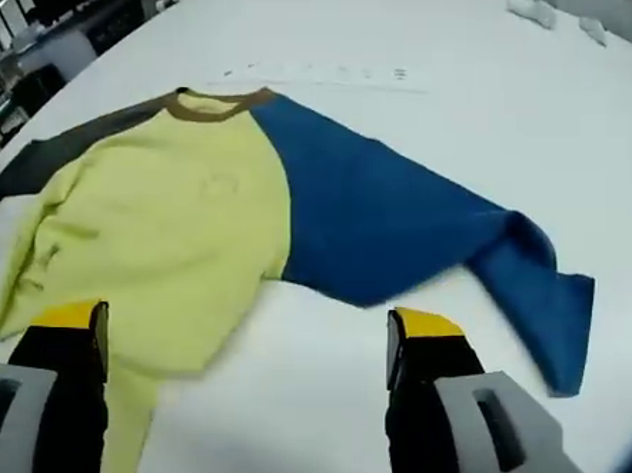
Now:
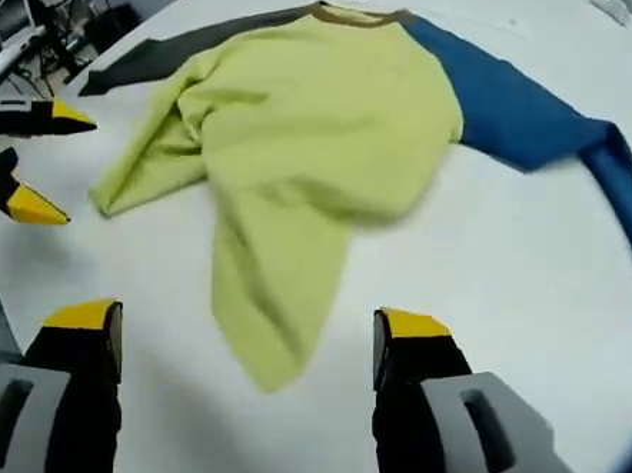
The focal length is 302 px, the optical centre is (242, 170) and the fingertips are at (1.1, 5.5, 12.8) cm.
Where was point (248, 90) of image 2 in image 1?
[85, 226]
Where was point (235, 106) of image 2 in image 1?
[76, 243]
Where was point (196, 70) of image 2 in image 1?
[55, 192]
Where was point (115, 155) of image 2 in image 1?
out of view
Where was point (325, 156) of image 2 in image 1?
[140, 306]
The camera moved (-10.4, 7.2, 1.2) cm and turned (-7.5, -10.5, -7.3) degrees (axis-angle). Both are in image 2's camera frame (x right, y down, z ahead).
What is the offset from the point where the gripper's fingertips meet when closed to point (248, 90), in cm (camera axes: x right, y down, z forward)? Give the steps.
Same point in image 1: (85, 226)
Lens distortion: too large to triangulate
Estimated depth ≈ 26.7 cm
Right of the camera ≈ 0.5 cm
Down from the camera ≈ -7.3 cm
Offset = (right, down, depth) - fingertips = (0.5, -7.3, 26.7) - (1.1, 5.5, 12.8) = (-0.6, -12.8, 13.9) cm
Between the fingers? no
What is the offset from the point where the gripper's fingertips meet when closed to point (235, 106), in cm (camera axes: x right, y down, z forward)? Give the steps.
Same point in image 1: (76, 243)
Lens distortion: too large to triangulate
Estimated depth ≈ 25.7 cm
Right of the camera ≈ -0.6 cm
Down from the camera ≈ -5.6 cm
Offset = (right, down, depth) - fingertips = (-0.6, -5.6, 25.7) - (1.1, 5.5, 12.8) = (-1.7, -11.1, 12.9) cm
Between the fingers? no
